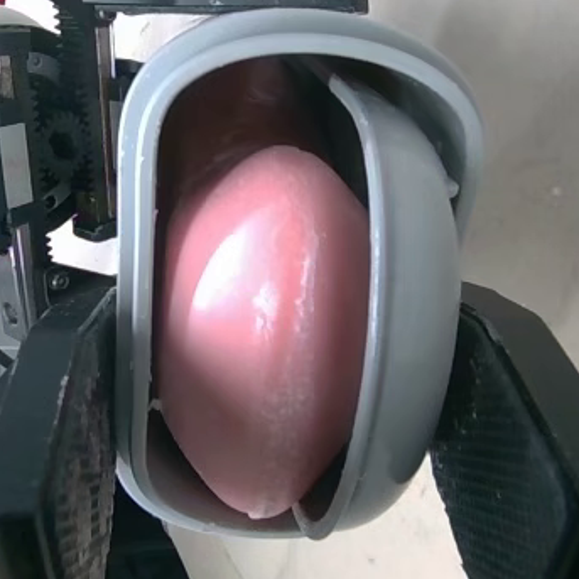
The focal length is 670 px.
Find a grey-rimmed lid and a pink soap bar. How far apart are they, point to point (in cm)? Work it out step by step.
Grey-rimmed lid: at (407, 186), depth ~ 6.4 cm
Pink soap bar: at (255, 319), depth ~ 7.1 cm
Offset in the image plane ~ 2.0 cm
Depth offset = 7.1 - 6.4 = 0.7 cm
Straight-line distance = sqrt(offset in the image plane**2 + depth offset**2) = sqrt(2.0**2 + 0.7**2) = 2.1 cm
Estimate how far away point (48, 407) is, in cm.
6.3
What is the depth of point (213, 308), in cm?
7.2
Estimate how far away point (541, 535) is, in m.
0.060
